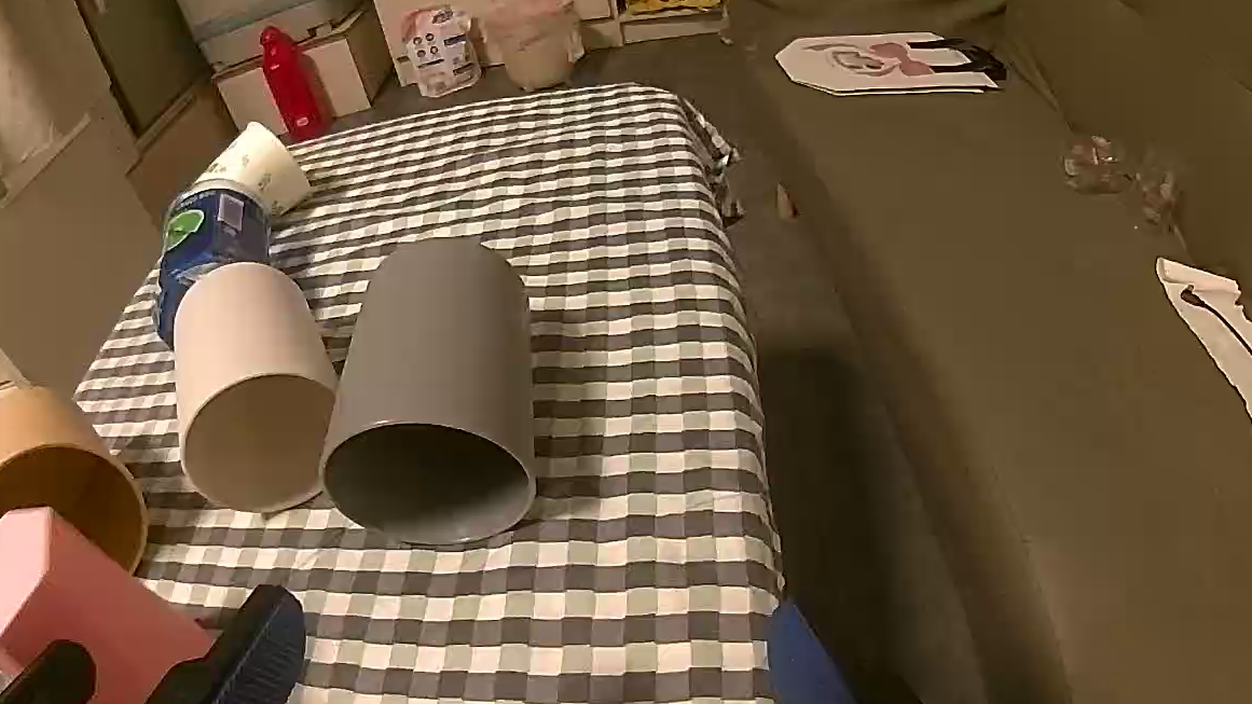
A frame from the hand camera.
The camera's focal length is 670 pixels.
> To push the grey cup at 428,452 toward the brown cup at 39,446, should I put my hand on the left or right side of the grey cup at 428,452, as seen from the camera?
right
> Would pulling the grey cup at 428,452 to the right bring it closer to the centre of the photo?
yes
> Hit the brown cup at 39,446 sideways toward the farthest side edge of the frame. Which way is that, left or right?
right
